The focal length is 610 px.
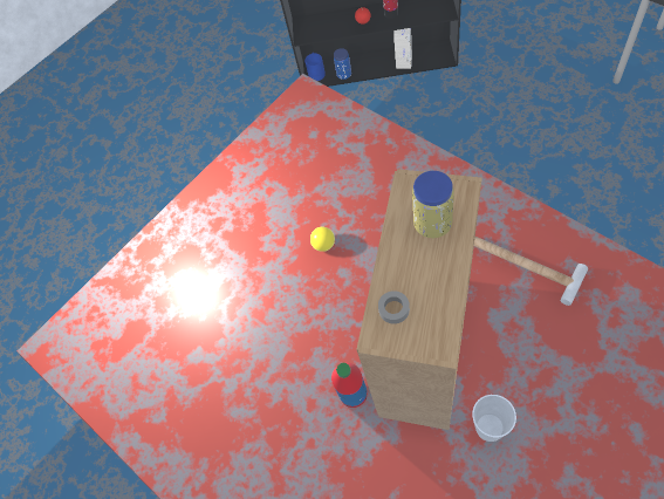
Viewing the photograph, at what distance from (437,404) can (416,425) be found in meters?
0.215

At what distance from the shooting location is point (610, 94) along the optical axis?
257.2 centimetres

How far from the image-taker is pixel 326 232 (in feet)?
5.311

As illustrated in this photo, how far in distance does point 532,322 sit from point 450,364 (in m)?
0.571

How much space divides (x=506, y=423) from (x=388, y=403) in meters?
0.278

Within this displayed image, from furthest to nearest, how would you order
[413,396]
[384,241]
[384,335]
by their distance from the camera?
1. [413,396]
2. [384,241]
3. [384,335]

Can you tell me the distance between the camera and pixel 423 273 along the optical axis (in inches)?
42.64

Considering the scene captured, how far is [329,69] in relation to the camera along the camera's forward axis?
2862mm

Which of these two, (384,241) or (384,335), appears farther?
(384,241)

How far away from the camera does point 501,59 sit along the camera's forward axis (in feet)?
9.033

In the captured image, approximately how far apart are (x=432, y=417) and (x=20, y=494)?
1598 millimetres

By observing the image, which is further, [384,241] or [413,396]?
[413,396]

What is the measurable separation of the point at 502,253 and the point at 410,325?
0.613m

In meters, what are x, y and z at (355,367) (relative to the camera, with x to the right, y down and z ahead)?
(0.052, 0.261, 1.347)

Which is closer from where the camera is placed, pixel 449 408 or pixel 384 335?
pixel 384 335

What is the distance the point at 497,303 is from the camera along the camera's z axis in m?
1.520

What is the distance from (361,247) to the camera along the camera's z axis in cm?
165.4

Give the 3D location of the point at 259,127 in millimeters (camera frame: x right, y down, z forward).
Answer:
(-226, -382, 1913)

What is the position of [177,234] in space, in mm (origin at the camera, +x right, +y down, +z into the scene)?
(-444, -42, 1762)

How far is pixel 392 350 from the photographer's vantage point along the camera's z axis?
102.2 cm

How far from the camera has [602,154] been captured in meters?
2.436

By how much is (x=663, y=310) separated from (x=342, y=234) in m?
0.825

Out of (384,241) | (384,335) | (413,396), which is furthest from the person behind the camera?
(413,396)
